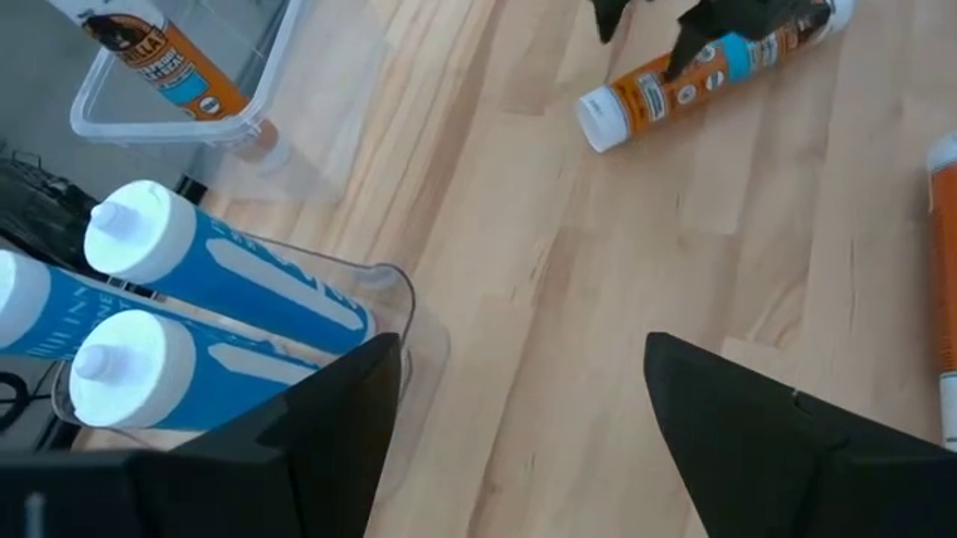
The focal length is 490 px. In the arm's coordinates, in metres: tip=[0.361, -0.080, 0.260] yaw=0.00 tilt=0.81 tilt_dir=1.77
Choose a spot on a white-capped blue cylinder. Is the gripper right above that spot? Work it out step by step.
White-capped blue cylinder: at (160, 245)
Going straight down, the gripper lands at: (576, 453)
Error right in the picture ≈ -0.169 m
Error up in the picture ≈ 0.075 m
Picture right, in the arm's axes = (cos(yaw), sin(yaw)) = (cos(0.00), sin(0.00)) = (1.000, 0.000)
Picture up, in the arm's axes = (-sin(yaw), cos(yaw)) = (0.000, 1.000)
Move = error right · picture right + error up · picture up = -0.169 · (1.000, 0.000) + 0.075 · (0.000, 1.000) = (-0.169, 0.075) m
New position = tip + move = (0.361, -0.080) + (-0.169, 0.075) = (0.192, -0.005) m
Length of the move = √((-0.169)² + 0.075²) = 0.185 m
Lined up (within 0.02 m)? 0.185 ≥ 0.02, so no
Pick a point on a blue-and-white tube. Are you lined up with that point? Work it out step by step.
Blue-and-white tube: at (57, 304)
Going straight down, the gripper lands at: (576, 453)
Error right in the picture ≈ -0.248 m
Error up in the picture ≈ 0.062 m
Picture right, in the arm's axes = (cos(yaw), sin(yaw)) = (cos(0.00), sin(0.00)) = (1.000, 0.000)
Picture up, in the arm's axes = (-sin(yaw), cos(yaw)) = (0.000, 1.000)
Move = error right · picture right + error up · picture up = -0.248 · (1.000, 0.000) + 0.062 · (0.000, 1.000) = (-0.248, 0.062) m
New position = tip + move = (0.361, -0.080) + (-0.248, 0.062) = (0.113, -0.018) m
Length of the move = √((-0.248)² + 0.062²) = 0.256 m
Lined up (within 0.02 m)? 0.256 ≥ 0.02, so no
